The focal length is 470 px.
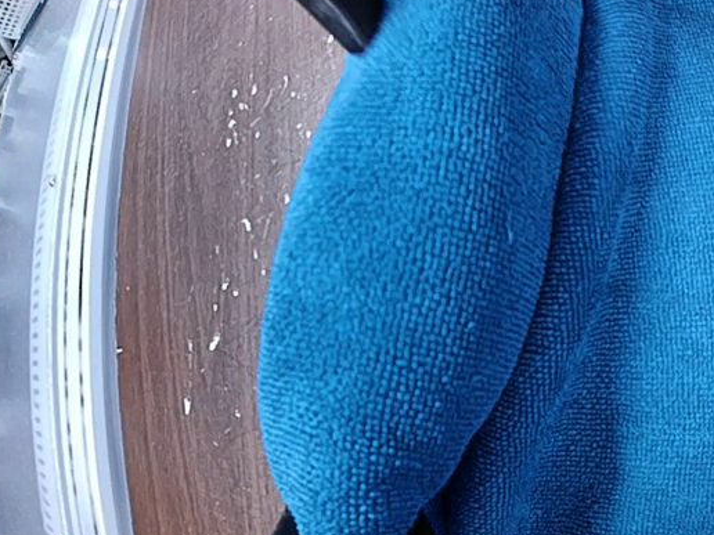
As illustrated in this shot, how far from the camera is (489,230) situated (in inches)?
2.67

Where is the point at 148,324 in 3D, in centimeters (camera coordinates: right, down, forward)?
(-9.8, 2.7, 20.5)

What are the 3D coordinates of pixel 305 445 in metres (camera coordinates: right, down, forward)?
(-0.008, 0.027, 0.067)

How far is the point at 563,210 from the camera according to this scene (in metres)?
0.087

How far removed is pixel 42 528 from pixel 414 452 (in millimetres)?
407

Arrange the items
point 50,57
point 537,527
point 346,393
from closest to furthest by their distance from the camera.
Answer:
point 346,393, point 537,527, point 50,57

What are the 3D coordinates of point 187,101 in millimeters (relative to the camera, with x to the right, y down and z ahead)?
(-83, -81, 211)

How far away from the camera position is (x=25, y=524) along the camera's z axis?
32.7 centimetres

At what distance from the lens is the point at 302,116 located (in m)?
0.160

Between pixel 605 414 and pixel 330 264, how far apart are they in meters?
0.064

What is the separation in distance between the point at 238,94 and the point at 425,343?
6.21 inches

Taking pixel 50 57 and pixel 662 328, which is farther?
pixel 50 57

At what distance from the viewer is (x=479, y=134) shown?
67 mm

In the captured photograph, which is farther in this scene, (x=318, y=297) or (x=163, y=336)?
(x=163, y=336)

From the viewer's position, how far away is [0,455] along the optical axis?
1.283 ft

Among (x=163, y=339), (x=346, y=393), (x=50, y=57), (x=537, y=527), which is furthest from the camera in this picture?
(x=50, y=57)

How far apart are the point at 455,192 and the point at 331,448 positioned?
4.1cm

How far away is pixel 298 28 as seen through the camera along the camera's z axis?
16.9cm

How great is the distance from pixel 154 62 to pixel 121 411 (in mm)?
200

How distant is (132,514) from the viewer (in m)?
0.204

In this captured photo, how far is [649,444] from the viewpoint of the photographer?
0.256 ft

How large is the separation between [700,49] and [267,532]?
193mm

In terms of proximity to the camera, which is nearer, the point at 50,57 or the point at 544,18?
the point at 544,18
